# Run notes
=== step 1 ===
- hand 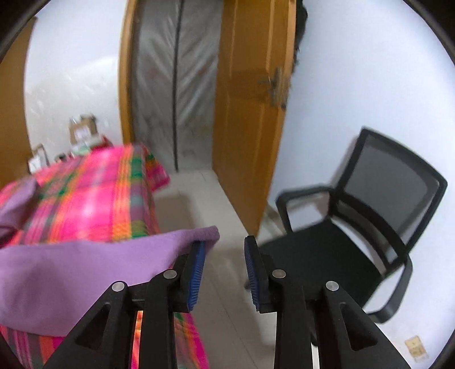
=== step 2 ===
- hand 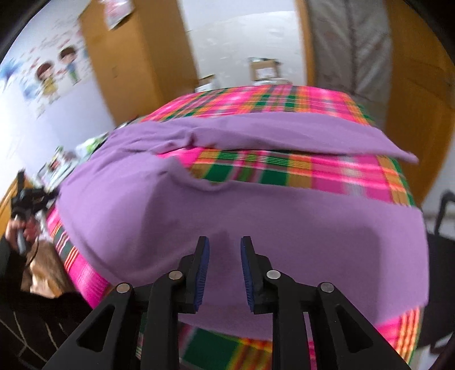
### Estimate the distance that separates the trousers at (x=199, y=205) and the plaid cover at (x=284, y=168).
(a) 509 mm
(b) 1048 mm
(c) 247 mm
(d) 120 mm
d

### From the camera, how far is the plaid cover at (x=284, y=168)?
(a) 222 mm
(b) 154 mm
a

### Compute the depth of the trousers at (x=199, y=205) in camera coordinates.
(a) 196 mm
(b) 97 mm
a

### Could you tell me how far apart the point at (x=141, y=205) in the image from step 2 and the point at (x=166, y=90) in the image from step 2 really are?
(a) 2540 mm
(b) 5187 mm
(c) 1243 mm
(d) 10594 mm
c

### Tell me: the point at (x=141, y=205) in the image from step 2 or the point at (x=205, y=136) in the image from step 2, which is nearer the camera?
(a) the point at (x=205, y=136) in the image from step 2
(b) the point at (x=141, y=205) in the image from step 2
b

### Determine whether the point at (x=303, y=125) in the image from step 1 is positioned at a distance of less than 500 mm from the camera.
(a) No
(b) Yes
a

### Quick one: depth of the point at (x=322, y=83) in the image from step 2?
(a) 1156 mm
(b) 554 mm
a

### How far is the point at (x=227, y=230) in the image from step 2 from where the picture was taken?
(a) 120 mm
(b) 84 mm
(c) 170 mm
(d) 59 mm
c

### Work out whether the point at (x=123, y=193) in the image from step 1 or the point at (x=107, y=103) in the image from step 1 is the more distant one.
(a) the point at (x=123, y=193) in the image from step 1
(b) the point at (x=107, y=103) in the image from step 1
b

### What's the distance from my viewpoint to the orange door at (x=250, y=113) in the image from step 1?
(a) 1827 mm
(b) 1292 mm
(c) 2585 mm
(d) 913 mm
d

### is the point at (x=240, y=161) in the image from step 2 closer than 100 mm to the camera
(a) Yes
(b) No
b

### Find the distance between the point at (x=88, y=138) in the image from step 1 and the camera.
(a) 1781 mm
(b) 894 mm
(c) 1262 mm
b

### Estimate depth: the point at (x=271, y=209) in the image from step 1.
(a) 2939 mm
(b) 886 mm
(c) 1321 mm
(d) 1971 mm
c

